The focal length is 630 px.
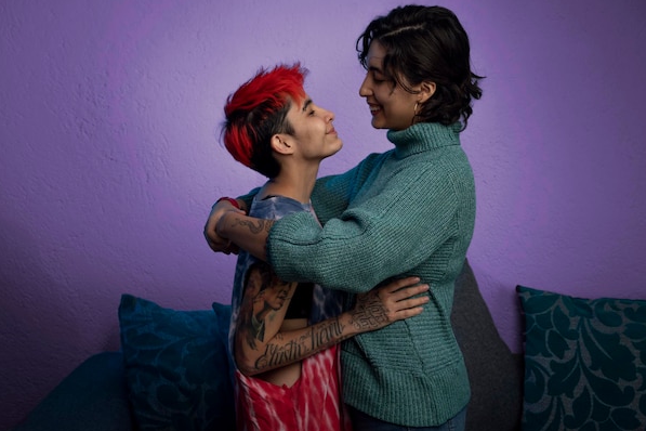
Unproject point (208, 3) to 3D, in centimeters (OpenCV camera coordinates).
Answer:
(-39, -72, 214)

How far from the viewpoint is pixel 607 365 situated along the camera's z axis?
2.07 metres

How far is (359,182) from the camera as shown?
1.58m

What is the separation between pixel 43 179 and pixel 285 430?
135cm

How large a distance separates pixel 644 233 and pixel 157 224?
1.79 metres

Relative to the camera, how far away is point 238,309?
4.34 ft

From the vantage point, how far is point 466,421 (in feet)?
6.57

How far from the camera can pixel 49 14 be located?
208 centimetres

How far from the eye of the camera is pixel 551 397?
207 centimetres

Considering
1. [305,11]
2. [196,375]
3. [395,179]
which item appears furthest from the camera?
[305,11]

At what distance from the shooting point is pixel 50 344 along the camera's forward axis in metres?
2.26

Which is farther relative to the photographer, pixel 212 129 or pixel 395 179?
pixel 212 129

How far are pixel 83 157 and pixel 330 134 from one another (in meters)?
1.10

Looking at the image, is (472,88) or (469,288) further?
(469,288)

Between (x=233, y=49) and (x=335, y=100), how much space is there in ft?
1.29

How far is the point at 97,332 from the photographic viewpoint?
227 centimetres

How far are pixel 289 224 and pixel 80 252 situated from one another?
132 centimetres

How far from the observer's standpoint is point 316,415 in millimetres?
1297

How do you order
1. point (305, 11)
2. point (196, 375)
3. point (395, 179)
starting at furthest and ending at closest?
point (305, 11)
point (196, 375)
point (395, 179)

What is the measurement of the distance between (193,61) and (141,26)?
0.66 ft

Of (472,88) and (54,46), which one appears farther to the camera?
(54,46)

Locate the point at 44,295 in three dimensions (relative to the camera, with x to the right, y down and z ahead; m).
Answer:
(-0.97, 0.28, 2.22)

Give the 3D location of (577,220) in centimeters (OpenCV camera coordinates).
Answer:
(95, 2, 235)
